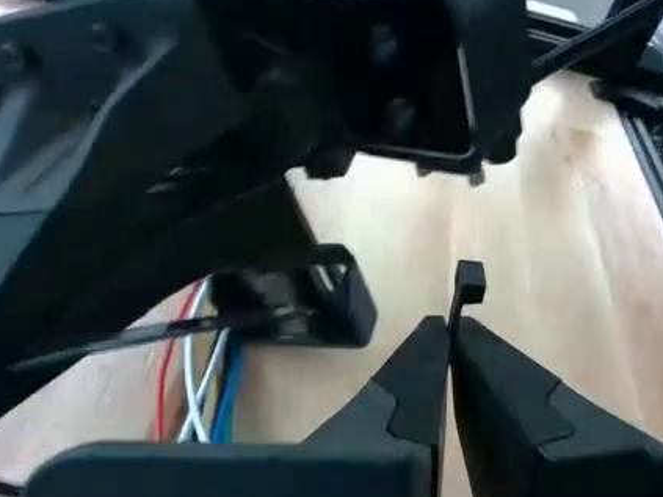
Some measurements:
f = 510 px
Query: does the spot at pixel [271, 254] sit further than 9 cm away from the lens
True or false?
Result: true
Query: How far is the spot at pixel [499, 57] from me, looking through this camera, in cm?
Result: Roughly 11.5 cm from the viewpoint.
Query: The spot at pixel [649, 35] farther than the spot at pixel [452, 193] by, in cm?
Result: About 11.2 cm further away.
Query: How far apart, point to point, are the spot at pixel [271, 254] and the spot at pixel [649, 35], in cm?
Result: The distance is about 44.0 cm.
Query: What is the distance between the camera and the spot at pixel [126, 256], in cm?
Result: 10.9 cm.
